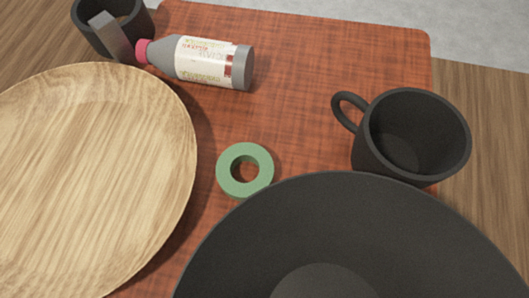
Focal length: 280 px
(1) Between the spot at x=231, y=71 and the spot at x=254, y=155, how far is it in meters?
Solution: 0.10
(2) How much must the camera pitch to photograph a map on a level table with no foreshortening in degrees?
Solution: 24
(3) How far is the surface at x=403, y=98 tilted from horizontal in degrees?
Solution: 88
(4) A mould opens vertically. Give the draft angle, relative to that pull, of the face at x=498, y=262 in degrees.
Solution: 24
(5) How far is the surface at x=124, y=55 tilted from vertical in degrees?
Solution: 0
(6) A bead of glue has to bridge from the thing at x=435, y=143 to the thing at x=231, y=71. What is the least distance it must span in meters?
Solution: 0.10
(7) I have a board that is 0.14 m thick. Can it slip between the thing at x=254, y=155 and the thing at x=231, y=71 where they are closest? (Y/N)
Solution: N
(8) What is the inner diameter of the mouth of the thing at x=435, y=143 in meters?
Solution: 0.08
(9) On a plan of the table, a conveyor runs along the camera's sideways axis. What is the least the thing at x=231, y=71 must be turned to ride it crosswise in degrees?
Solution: 74
